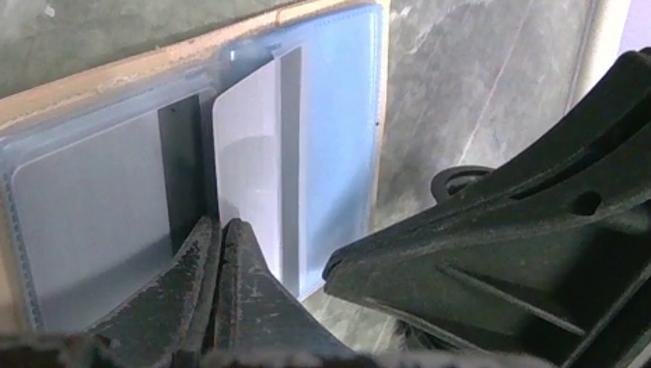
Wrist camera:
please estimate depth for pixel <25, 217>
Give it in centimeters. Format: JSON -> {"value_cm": 11.0}
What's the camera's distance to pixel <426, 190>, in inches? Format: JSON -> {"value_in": 12.3}
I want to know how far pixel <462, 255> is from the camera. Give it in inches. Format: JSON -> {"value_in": 7.8}
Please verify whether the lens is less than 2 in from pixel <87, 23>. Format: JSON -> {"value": false}
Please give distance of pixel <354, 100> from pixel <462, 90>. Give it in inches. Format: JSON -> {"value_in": 5.0}
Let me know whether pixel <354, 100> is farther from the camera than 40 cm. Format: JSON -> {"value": false}
